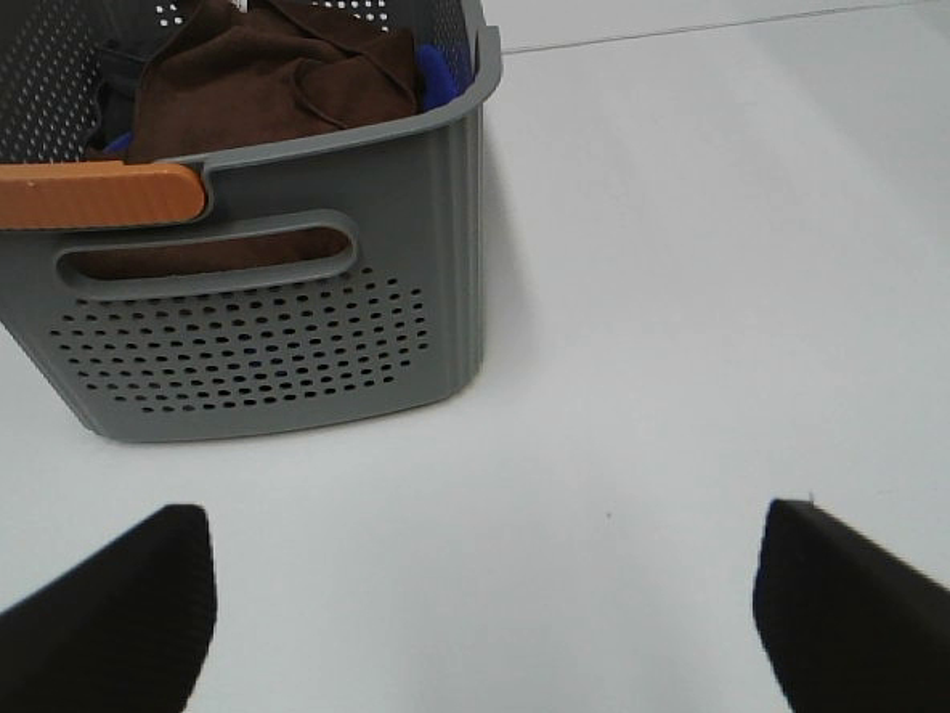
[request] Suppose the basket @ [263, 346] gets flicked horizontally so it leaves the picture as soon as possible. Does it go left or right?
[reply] Left.
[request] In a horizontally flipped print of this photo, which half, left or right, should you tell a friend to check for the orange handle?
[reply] Right.
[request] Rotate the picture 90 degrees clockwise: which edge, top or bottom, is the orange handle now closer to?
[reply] Top.
